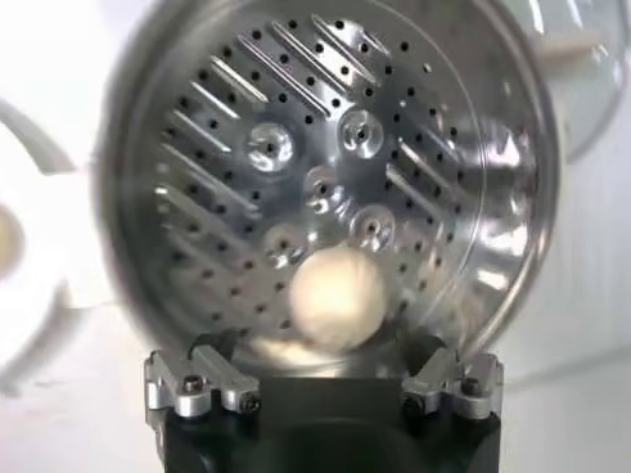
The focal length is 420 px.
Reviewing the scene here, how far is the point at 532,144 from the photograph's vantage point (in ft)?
1.04

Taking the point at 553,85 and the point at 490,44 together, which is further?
the point at 553,85

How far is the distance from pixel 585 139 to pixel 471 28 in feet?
1.25

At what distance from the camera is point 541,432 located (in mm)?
472

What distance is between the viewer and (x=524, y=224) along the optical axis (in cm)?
32.5

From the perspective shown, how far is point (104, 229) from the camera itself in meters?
0.26

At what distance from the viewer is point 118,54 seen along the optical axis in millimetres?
418

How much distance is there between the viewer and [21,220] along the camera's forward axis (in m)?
0.40

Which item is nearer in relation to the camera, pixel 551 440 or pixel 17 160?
pixel 17 160

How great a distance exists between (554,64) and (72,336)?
66.3cm

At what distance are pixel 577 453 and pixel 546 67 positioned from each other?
0.45 meters

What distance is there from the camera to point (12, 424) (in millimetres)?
432

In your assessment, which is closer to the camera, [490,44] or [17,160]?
[490,44]

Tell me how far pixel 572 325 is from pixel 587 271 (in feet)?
0.27

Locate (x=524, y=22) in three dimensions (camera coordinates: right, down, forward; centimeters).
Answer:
(26.2, -26.8, 53.6)

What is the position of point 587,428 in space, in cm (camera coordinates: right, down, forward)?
(29.6, 20.9, 46.6)

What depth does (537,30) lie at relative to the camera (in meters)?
0.54
